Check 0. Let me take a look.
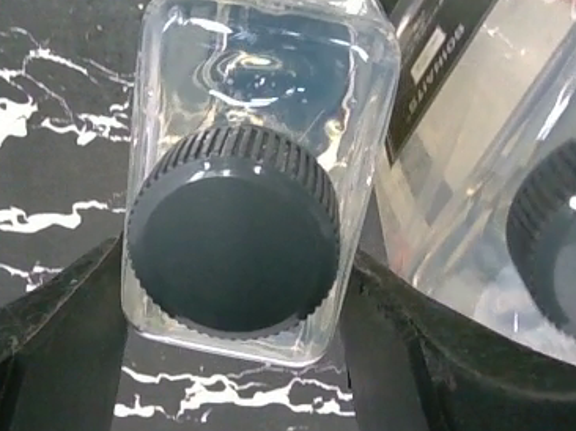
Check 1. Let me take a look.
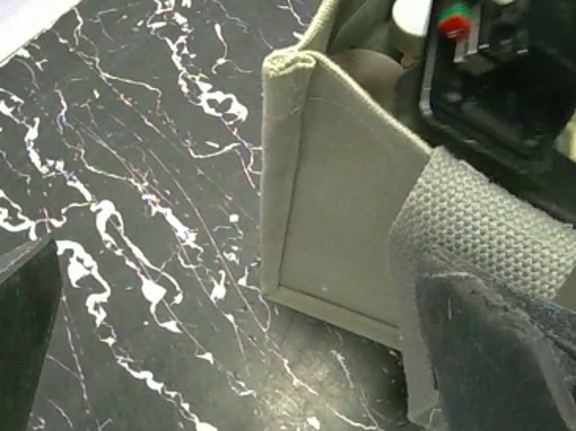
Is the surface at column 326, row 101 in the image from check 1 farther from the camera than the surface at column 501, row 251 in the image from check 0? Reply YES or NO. YES
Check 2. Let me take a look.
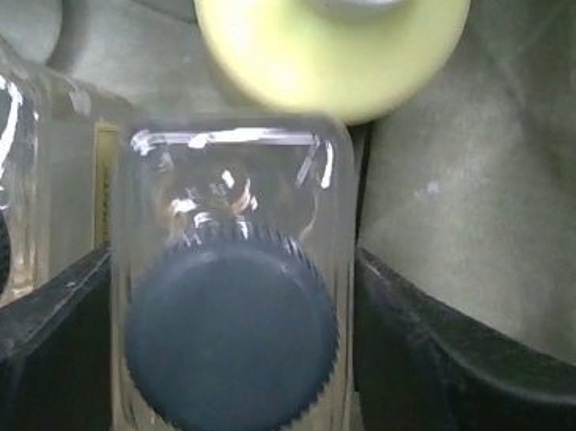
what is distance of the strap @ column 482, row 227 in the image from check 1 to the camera 15.0 centimeters
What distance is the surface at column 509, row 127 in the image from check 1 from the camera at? 17.9 centimeters
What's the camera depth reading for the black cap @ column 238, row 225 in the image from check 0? 9.6 centimeters
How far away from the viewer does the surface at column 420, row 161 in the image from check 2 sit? 24.0 centimeters
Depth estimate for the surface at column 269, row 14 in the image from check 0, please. 10.0 centimeters
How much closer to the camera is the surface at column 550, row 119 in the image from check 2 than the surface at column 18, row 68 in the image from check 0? 7.1 centimeters
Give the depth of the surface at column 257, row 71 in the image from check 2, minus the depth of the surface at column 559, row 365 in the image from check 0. 7.4 centimeters
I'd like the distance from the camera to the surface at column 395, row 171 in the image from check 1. 18.4 centimeters
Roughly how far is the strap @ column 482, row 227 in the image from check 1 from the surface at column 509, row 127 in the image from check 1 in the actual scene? 4.3 centimeters
